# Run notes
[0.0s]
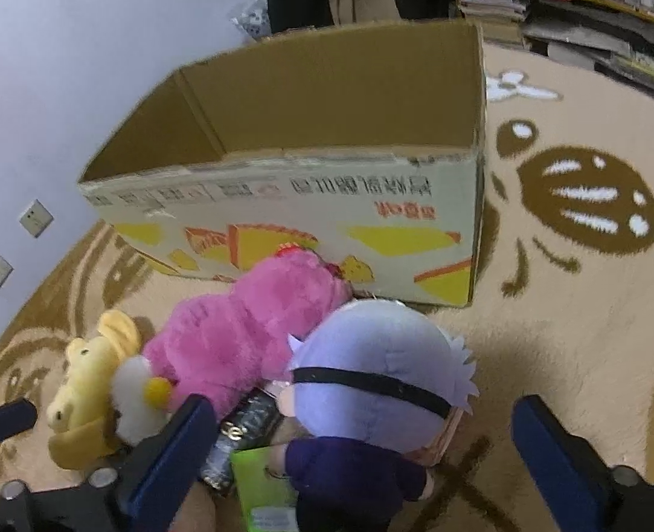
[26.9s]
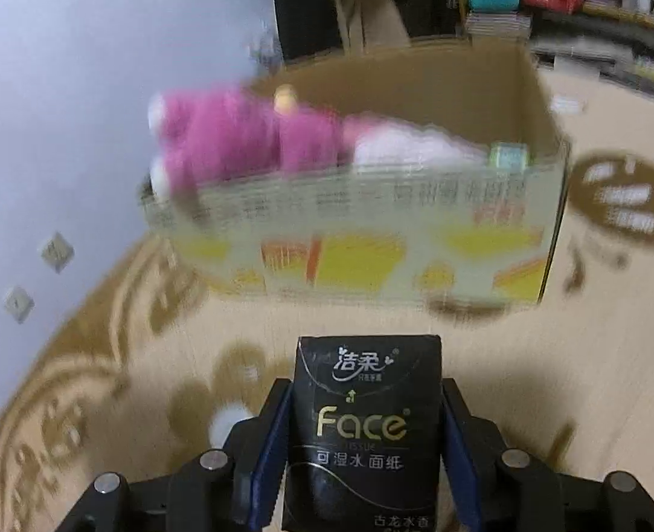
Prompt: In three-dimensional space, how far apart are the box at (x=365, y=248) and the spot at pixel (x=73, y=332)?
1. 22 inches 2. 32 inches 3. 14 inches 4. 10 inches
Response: 3

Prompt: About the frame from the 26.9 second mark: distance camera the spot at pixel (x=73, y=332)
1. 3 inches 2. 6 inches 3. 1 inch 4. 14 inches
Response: 4

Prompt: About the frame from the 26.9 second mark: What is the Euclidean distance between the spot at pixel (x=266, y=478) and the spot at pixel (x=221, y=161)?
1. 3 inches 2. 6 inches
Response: 2

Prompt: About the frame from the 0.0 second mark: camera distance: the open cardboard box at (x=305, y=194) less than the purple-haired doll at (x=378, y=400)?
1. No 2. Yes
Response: 1

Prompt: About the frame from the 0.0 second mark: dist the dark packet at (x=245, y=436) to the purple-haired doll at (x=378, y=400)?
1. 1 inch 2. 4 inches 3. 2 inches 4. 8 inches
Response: 2

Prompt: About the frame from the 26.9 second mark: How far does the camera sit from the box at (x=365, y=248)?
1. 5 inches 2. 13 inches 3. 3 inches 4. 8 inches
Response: 4

